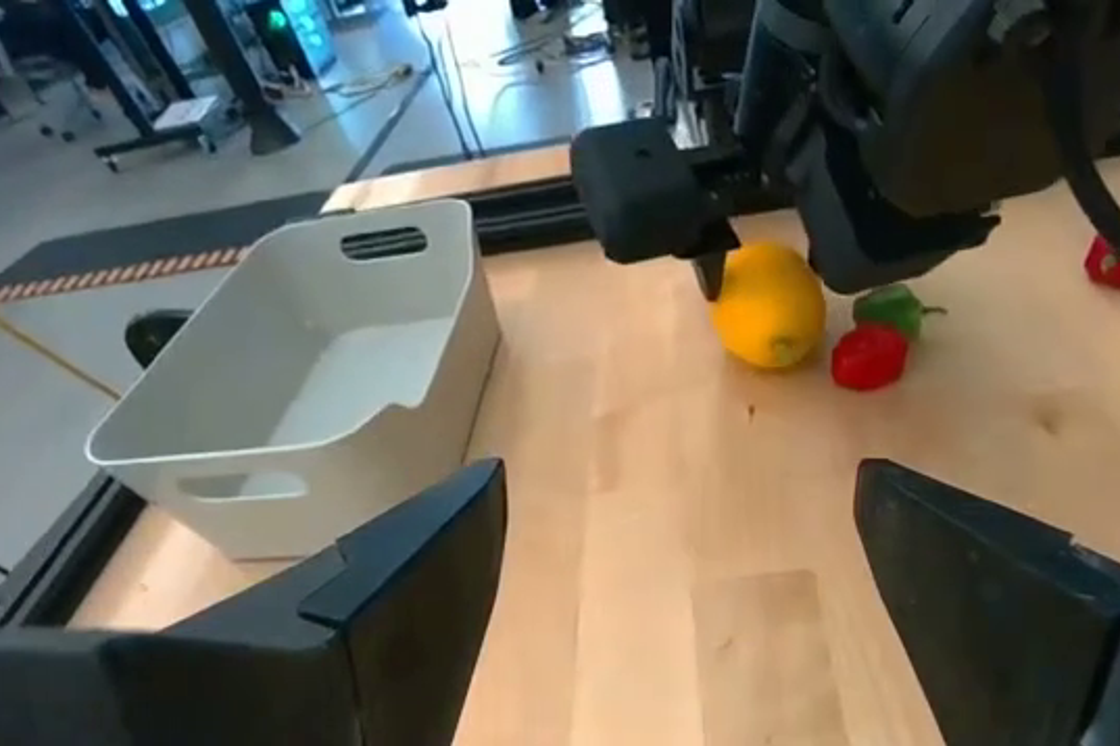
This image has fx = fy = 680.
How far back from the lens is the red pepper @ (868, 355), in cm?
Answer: 32.6 cm
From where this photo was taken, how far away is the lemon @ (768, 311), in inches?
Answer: 13.0 in
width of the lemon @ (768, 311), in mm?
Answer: 55 mm
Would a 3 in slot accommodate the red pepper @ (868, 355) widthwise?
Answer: Yes
